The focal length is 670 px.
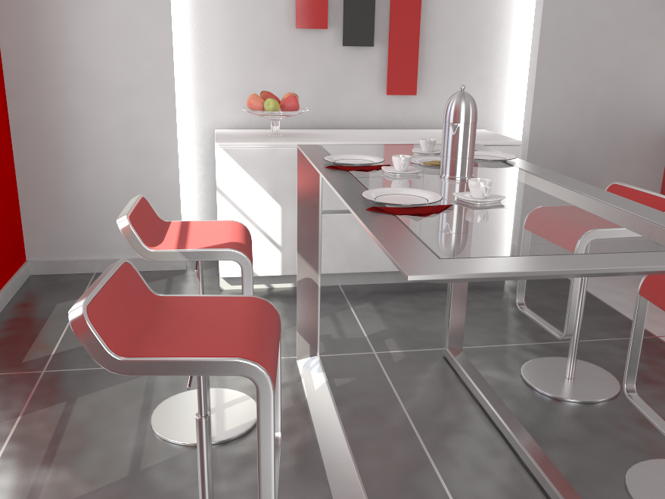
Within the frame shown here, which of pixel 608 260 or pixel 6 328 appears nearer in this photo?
pixel 608 260

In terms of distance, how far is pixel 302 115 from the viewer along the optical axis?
441cm

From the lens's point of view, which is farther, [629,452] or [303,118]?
[303,118]

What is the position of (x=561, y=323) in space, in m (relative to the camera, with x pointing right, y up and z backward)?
(1.23, -0.40, -3.59)

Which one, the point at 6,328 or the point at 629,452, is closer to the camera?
the point at 629,452

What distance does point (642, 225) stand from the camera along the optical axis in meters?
1.59

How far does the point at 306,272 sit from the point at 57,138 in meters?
2.00

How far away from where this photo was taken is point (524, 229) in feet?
5.02

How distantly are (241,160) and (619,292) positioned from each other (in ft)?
7.87

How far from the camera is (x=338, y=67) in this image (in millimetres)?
4360

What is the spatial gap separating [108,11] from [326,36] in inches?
51.9

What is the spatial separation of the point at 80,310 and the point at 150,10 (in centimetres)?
293

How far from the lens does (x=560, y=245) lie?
1.41m

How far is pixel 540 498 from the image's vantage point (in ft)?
7.14

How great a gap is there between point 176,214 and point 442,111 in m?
1.90

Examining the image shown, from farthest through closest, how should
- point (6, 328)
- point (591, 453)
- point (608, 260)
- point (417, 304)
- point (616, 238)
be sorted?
1. point (417, 304)
2. point (6, 328)
3. point (591, 453)
4. point (616, 238)
5. point (608, 260)

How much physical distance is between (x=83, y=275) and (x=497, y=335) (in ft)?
8.33

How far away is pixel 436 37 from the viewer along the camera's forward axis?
14.5 feet

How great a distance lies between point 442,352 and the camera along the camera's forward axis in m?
3.22

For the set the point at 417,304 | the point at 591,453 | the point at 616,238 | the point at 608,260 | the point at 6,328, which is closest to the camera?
the point at 608,260

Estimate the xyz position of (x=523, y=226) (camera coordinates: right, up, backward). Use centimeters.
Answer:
(44, 5, -155)

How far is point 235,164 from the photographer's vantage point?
12.3 feet

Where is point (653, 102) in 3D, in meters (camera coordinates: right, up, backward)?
(2.18, 1.00, -4.57)
